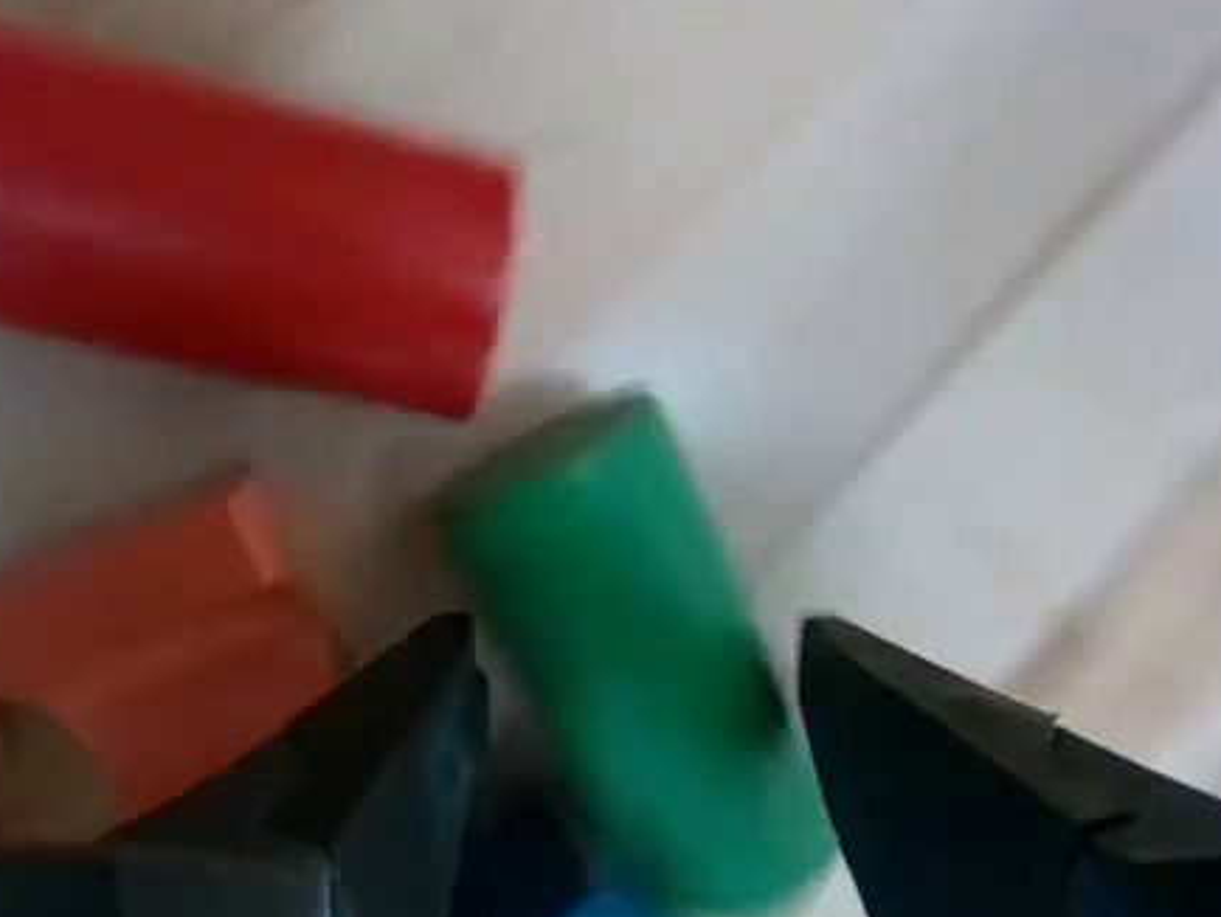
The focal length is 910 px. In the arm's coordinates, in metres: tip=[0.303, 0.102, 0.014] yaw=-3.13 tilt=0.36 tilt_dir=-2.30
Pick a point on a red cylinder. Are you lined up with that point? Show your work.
Red cylinder: pixel (77, 195)
Going straight down, the gripper lands at: (645, 657)
Gap right in the picture ≈ -0.057 m
Gap up in the picture ≈ 0.049 m
Picture right, in the arm's axes = (cos(yaw), sin(yaw)) = (cos(-3.13), sin(-3.13)) = (-1.000, -0.012)
Picture up, in the arm's axes = (-sin(yaw), cos(yaw)) = (0.012, -1.000)
Move = gap right · picture right + gap up · picture up = -0.057 · (-1.000, -0.012) + 0.049 · (0.012, -1.000) = (0.058, -0.048) m
Goal = tip + move = (0.303, 0.102) + (0.058, -0.048) = (0.361, 0.054) m
Length of the move = √(0.058² + (-0.048)²) = 0.075 m
Lined up (within 0.02 m)? 0.075 ≥ 0.02, so no
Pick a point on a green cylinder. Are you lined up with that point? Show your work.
Green cylinder: pixel (578, 521)
Going straight down, the gripper lands at: (645, 657)
Gap right in the picture ≈ -0.010 m
Gap up in the picture ≈ 0.017 m
Picture right, in the arm's axes = (cos(yaw), sin(yaw)) = (cos(-3.13), sin(-3.13)) = (-1.000, -0.012)
Picture up, in the arm's axes = (-sin(yaw), cos(yaw)) = (0.012, -1.000)
Move = gap right · picture right + gap up · picture up = -0.010 · (-1.000, -0.012) + 0.017 · (0.012, -1.000) = (0.010, -0.017) m
Goal = tip + move = (0.303, 0.102) + (0.010, -0.017) = (0.313, 0.085) m
Length of the move = √(0.010² + (-0.017)²) = 0.01972 m
Lined up (within 0.02 m)? 0.01972 < 0.02, so yes
